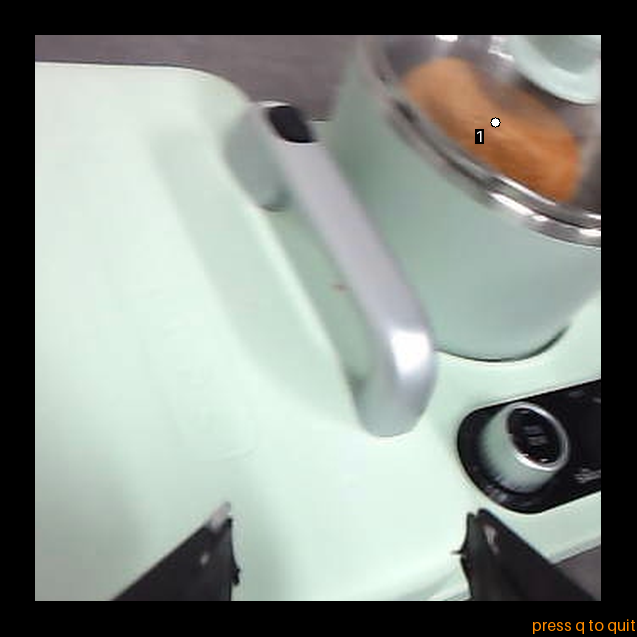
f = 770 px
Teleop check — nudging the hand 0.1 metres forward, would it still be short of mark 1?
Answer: yes
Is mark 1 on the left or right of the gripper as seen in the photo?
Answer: right
